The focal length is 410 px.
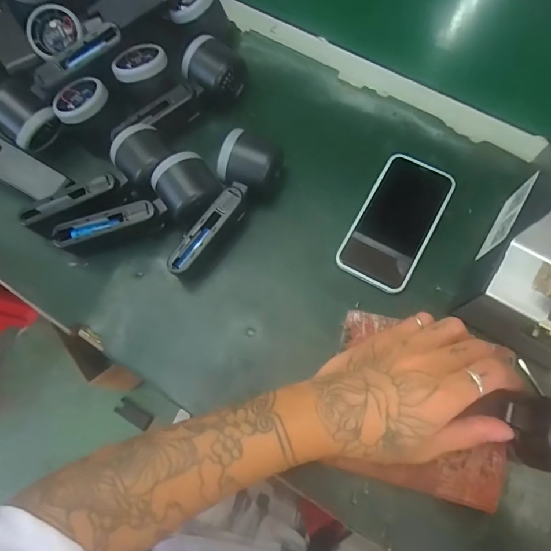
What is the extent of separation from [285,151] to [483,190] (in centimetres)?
21.4

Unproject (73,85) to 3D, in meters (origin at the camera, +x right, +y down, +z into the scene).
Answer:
(-0.215, -0.202, 0.438)

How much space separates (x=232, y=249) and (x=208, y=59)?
0.687 feet

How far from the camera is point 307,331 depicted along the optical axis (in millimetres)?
404

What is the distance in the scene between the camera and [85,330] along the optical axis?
40.5cm

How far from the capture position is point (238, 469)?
0.30m

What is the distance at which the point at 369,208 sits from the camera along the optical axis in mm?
429

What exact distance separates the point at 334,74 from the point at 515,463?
0.44m

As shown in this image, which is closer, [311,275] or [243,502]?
[311,275]

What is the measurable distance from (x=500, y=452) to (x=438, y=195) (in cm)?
24.7

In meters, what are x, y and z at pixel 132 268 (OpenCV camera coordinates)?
(-0.150, -0.008, 0.434)

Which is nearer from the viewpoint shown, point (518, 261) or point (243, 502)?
point (518, 261)

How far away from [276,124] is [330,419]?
328mm

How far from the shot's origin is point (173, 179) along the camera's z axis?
39.9cm

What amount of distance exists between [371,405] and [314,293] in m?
0.14

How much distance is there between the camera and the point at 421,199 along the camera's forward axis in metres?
0.43

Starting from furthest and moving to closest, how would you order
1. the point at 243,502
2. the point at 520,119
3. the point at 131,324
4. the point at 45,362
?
the point at 45,362, the point at 520,119, the point at 243,502, the point at 131,324

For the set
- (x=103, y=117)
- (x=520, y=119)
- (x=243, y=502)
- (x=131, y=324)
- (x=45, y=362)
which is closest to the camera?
(x=131, y=324)

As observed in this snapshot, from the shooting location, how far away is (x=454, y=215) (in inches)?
16.77

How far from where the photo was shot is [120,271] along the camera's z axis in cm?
43.0

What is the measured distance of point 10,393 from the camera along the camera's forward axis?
1.07 meters

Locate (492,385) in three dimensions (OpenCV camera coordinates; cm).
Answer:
(14.9, 7.6, 28.3)

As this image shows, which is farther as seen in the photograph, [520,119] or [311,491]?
[520,119]
